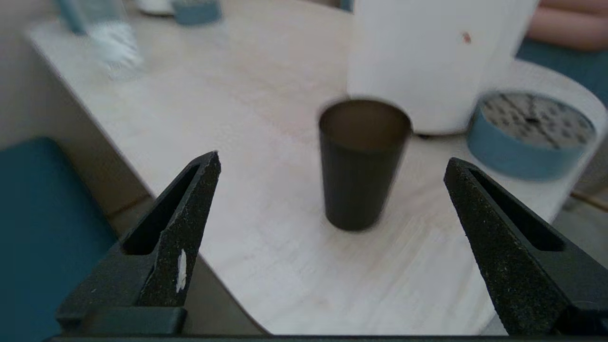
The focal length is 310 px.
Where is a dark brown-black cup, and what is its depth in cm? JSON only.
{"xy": [364, 125], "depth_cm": 29.2}
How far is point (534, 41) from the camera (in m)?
1.082
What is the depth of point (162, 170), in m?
0.422
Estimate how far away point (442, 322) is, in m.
0.271
